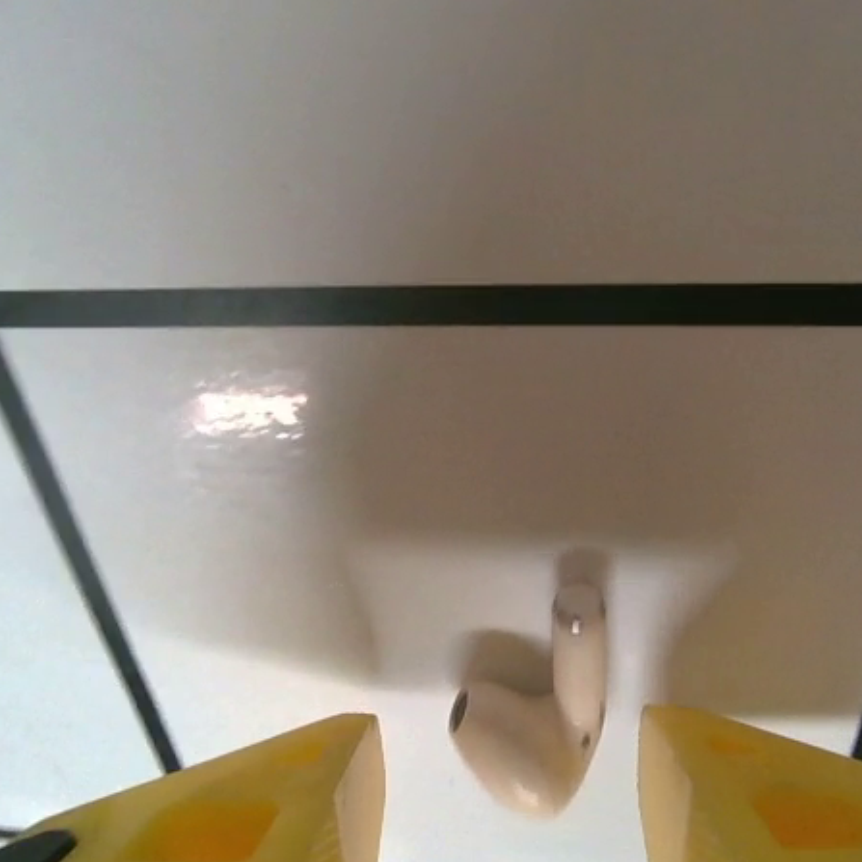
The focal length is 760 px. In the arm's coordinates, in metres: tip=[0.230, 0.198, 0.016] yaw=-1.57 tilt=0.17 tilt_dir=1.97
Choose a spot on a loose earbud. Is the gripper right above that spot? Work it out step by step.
Loose earbud: at (537, 722)
Going straight down, the gripper lands at: (508, 750)
Offset right in the picture ≈ 0.003 m
Offset up in the picture ≈ 0.005 m
Picture right, in the arm's axes = (cos(yaw), sin(yaw)) = (cos(-1.57), sin(-1.57)) = (0.001, -1.000)
Picture up, in the arm's axes = (-sin(yaw), cos(yaw)) = (1.000, 0.001)
Move = offset right × picture right + offset up × picture up = 0.003 × (0.001, -1.000) + 0.005 × (1.000, 0.001) = (0.005, -0.003) m
New position = tip + move = (0.230, 0.198) + (0.005, -0.003) = (0.235, 0.195) m
Length of the move = √(0.005² + (-0.003)²) = 0.006 m
Lined up (within 0.02 m)? 0.006 < 0.02, so yes
